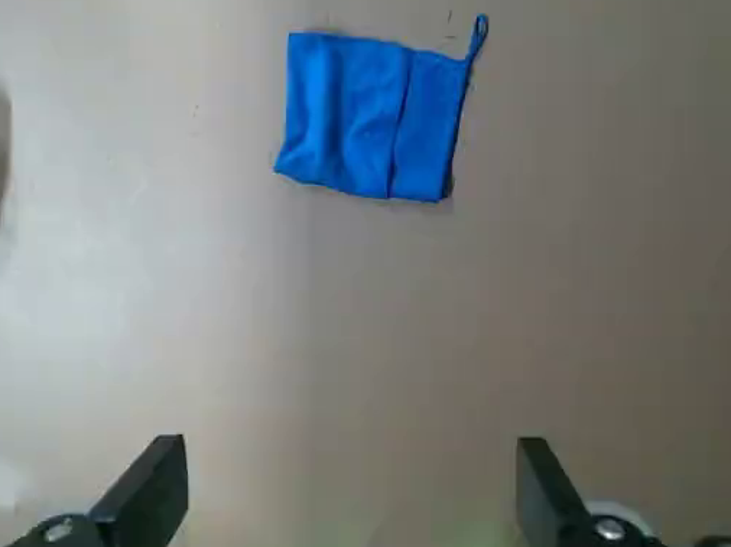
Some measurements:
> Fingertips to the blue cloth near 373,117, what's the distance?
43.3 cm
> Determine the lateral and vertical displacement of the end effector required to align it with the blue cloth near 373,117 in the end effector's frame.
left: 0.6 cm and up: 13.4 cm
